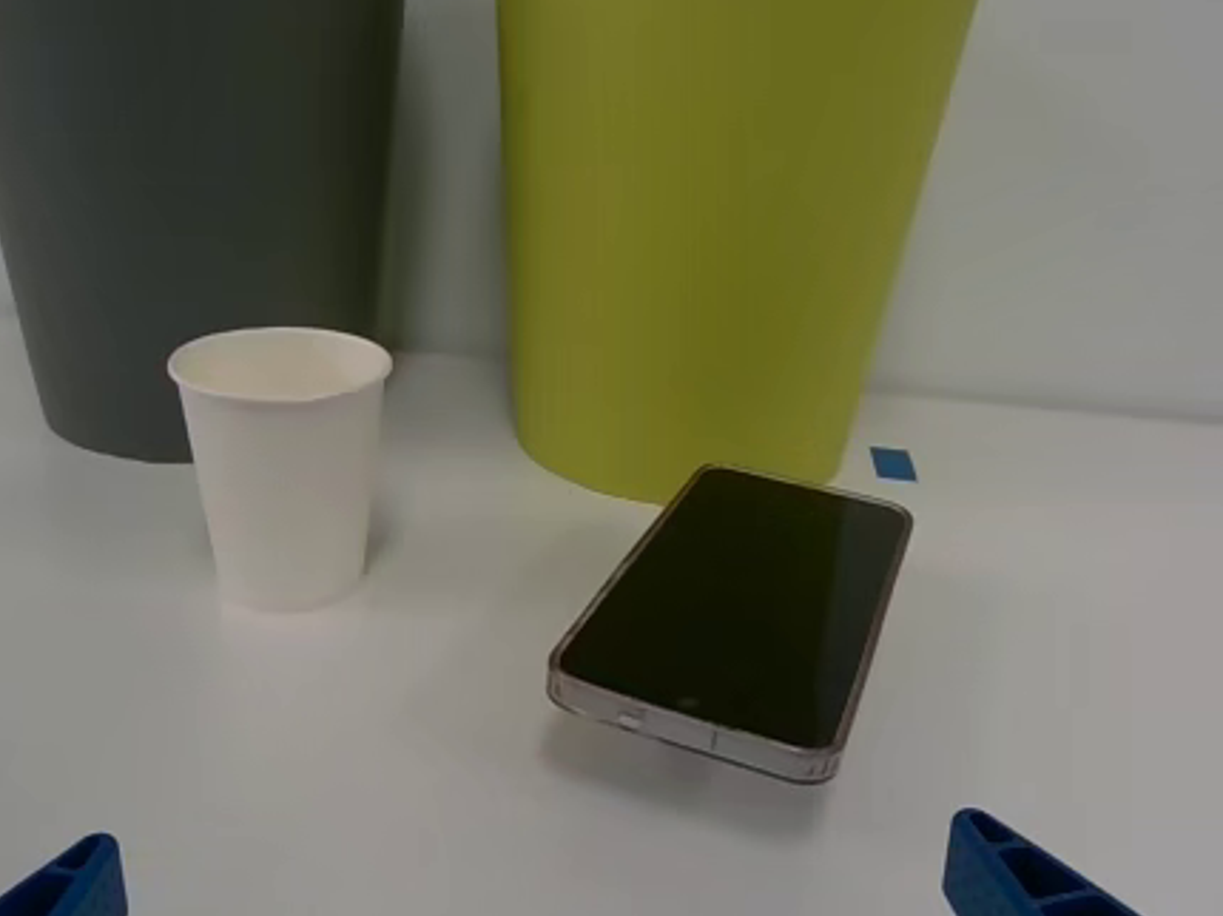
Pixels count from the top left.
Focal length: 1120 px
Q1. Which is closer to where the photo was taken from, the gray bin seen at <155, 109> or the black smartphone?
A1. the black smartphone

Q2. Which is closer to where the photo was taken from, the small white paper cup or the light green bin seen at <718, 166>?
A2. the small white paper cup

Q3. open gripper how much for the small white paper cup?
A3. about 2.3 inches

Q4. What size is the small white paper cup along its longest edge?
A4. about 4.0 inches

